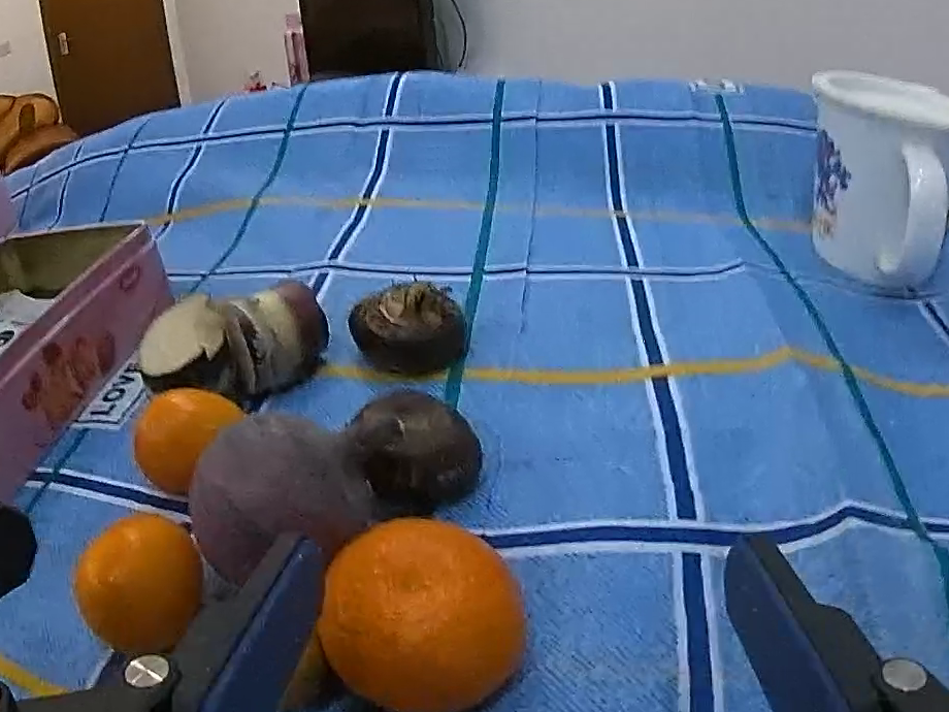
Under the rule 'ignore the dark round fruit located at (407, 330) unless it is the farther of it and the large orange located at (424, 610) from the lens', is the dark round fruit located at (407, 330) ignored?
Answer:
no
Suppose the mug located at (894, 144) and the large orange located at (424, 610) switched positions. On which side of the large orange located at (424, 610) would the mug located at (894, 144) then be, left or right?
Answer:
left
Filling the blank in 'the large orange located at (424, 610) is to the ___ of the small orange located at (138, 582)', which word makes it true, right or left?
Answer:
right
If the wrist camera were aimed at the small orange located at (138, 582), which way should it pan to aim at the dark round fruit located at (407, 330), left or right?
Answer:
right
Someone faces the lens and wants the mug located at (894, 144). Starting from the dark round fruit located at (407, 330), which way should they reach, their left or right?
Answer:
left
